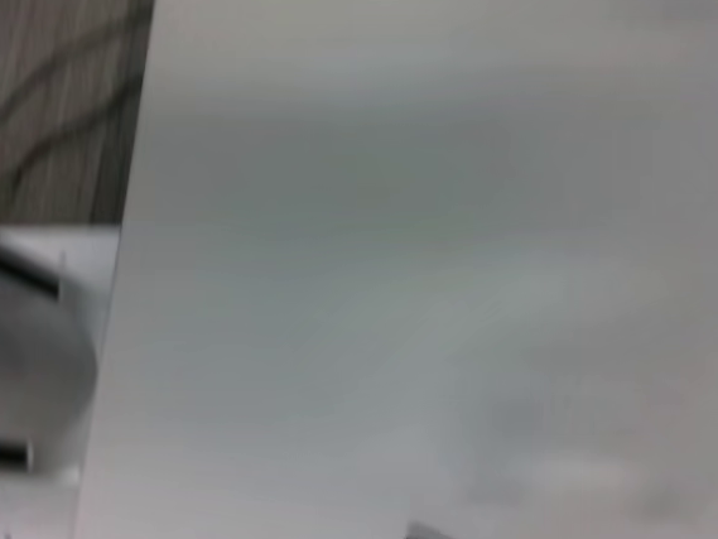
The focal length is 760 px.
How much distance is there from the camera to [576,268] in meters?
0.275

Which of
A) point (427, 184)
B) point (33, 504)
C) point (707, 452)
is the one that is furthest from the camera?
point (33, 504)

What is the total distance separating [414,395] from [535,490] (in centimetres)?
5.1

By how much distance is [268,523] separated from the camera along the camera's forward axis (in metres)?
0.266

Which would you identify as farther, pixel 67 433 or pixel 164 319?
pixel 67 433

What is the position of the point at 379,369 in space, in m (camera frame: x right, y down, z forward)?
(0.007, 0.036, 0.276)

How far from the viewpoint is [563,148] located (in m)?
0.291

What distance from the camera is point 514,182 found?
0.290 meters

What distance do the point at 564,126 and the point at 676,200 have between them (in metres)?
0.050

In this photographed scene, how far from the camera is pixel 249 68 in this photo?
32.9 cm

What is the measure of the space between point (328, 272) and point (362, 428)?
6.1 centimetres

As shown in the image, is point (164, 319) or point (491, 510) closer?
point (491, 510)

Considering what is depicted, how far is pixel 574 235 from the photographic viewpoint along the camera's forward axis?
0.915ft

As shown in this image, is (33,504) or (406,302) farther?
(33,504)

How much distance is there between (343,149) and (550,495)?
151mm

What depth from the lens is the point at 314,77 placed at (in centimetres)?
32.2

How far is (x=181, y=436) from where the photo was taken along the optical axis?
28.1 centimetres

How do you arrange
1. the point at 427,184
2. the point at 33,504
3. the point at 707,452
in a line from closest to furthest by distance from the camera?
the point at 707,452
the point at 427,184
the point at 33,504

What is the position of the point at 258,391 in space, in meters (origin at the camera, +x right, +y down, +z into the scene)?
(-0.037, 0.045, 0.281)

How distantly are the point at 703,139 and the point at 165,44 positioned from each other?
22.6 cm

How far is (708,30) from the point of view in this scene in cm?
29.6

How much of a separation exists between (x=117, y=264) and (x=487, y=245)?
14.7 cm

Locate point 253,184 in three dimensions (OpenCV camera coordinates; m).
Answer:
(-0.043, -0.034, 0.309)
